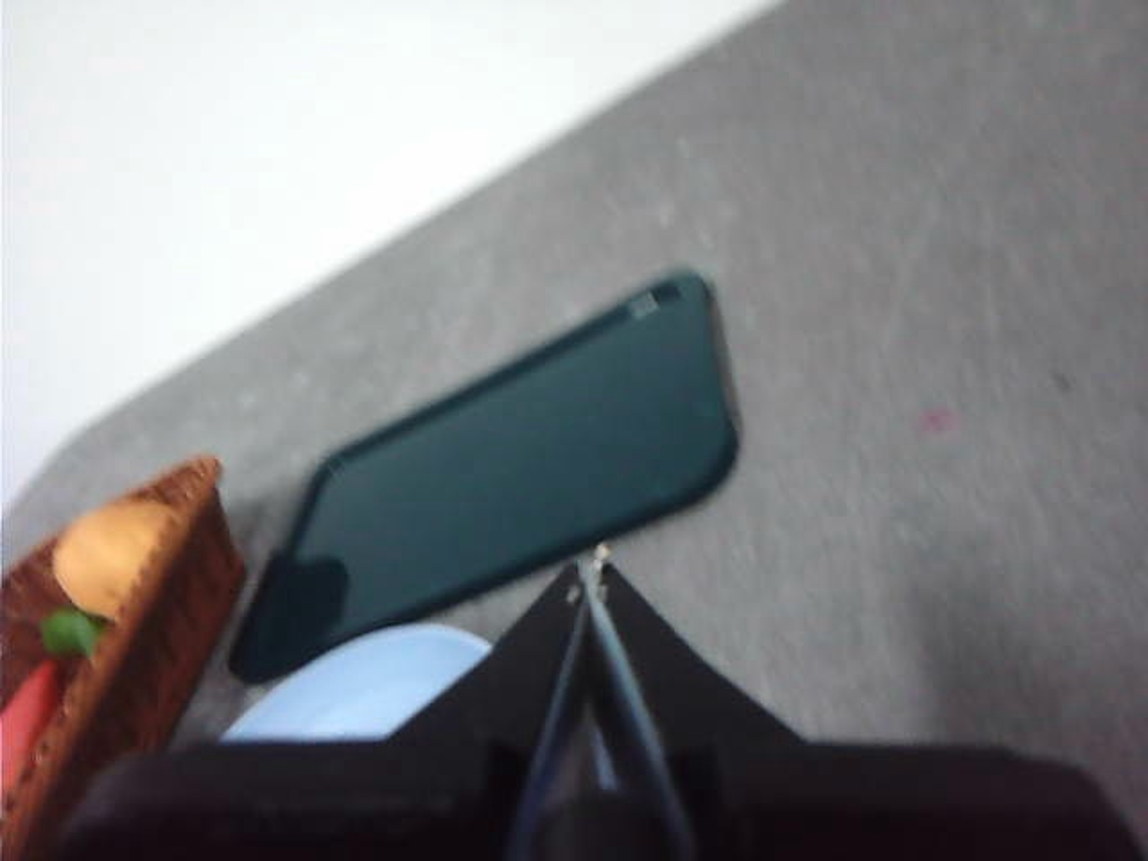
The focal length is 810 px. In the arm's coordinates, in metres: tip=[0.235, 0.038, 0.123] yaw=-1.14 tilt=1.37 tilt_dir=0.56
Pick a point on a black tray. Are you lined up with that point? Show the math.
Black tray: at (519, 460)
Where the gripper would land if lowered vertically: below the picture
Error right in the picture ≈ -0.093 m
Error up in the picture ≈ 0.208 m
Picture right, in the arm's axes = (cos(yaw), sin(yaw)) = (cos(-1.14), sin(-1.14)) = (0.418, -0.909)
Picture up, in the arm's axes = (-sin(yaw), cos(yaw)) = (0.909, 0.418)
Move = error right · picture right + error up · picture up = -0.093 · (0.418, -0.909) + 0.208 · (0.909, 0.418) = (0.150, 0.171) m
Target = tip + move = (0.235, 0.038) + (0.150, 0.171) = (0.385, 0.209) m
Length of the move = √(0.150² + 0.171²) = 0.227 m
Lined up (within 0.02 m)? 0.227 ≥ 0.02, so no
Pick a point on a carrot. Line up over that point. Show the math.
Carrot: at (22, 720)
Where the gripper would land if lowered vertically: below the picture
Error right in the picture ≈ -0.352 m
Error up in the picture ≈ 0.150 m
Picture right, in the arm's axes = (cos(yaw), sin(yaw)) = (cos(-1.14), sin(-1.14)) = (0.418, -0.909)
Picture up, in the arm's axes = (-sin(yaw), cos(yaw)) = (0.909, 0.418)
Move = error right · picture right + error up · picture up = -0.352 · (0.418, -0.909) + 0.150 · (0.909, 0.418) = (-0.011, 0.383) m
Target = tip + move = (0.235, 0.038) + (-0.011, 0.383) = (0.224, 0.421) m
Length of the move = √((-0.011)² + 0.383²) = 0.383 m
Already lined up (within 0.02 m)? 0.383 ≥ 0.02, so no
